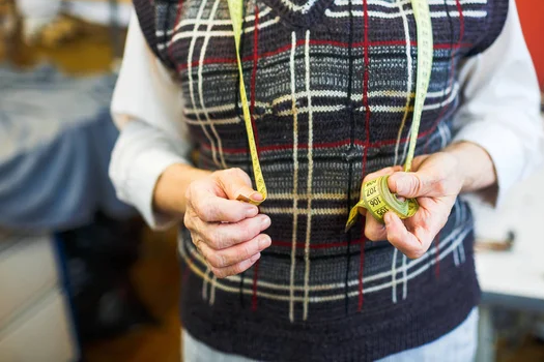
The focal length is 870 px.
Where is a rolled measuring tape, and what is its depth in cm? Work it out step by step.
Position in the image: (380, 202)
Edges: (350, 210), (416, 200)
Apparent span = √((416 − 350)² + (210 − 200)²) = 67 px
Real span ≈ 7.5 cm
Distance from the camera = focal length × real span ÷ apparent span = 870 × 7.5 ÷ 67 = 97.4 cm
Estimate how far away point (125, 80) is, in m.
1.179
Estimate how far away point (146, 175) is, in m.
1.166
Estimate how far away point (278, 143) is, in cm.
105.7
